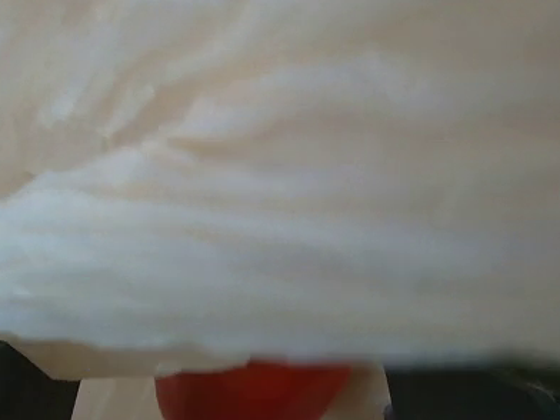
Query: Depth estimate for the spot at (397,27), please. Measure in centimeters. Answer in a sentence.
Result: From where the picture was taken, the spot at (397,27) is about 15.9 centimeters away.
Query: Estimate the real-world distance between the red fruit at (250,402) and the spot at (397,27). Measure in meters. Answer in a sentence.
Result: As the crow flies, the red fruit at (250,402) to the spot at (397,27) is 0.107 meters.
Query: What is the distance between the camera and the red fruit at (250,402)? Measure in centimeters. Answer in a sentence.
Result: The red fruit at (250,402) lies at roughly 13.5 centimeters from the camera.
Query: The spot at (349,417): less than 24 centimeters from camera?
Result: yes
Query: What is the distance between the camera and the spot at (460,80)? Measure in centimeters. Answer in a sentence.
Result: From the lens, the spot at (460,80) is about 15.4 centimeters away.
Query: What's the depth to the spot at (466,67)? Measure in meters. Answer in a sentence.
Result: From the lens, the spot at (466,67) is about 0.155 meters away.
